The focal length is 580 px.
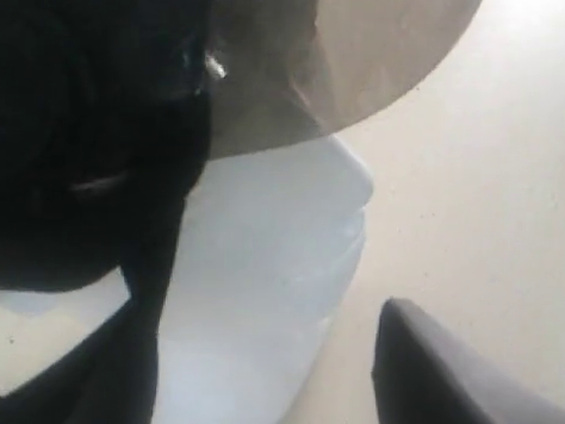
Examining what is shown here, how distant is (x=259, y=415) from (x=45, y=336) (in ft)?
0.612

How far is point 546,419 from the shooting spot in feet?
0.244

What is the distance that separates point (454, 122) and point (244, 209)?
13.56 inches

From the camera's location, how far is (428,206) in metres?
0.438

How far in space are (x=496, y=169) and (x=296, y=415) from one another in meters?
0.231

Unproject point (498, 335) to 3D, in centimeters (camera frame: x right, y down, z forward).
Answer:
(13.9, 7.9, 38.2)

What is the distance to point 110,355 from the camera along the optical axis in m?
0.089

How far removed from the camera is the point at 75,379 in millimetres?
81

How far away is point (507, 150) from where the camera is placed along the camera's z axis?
450 mm

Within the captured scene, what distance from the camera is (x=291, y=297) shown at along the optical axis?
209 millimetres

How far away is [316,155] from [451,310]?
0.879 ft

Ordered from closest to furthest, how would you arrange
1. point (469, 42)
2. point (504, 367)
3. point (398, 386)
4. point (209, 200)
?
point (398, 386) < point (209, 200) < point (504, 367) < point (469, 42)

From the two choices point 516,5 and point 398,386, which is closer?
point 398,386

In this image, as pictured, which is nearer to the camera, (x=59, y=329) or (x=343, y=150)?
(x=343, y=150)

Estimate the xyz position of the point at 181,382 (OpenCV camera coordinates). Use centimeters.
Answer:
(-6.3, 10.6, 36.4)

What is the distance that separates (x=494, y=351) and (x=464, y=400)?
1.064ft

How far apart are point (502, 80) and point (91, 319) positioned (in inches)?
14.87

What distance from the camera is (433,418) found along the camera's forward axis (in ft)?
0.292

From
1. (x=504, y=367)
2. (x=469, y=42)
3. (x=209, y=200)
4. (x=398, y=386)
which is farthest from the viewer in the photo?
(x=469, y=42)

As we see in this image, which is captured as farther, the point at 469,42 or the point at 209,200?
the point at 469,42

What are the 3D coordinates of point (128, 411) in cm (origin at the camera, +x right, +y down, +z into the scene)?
(-2.5, 3.3, 9.6)

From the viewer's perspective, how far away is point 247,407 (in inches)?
14.44

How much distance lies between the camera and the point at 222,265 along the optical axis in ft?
0.605
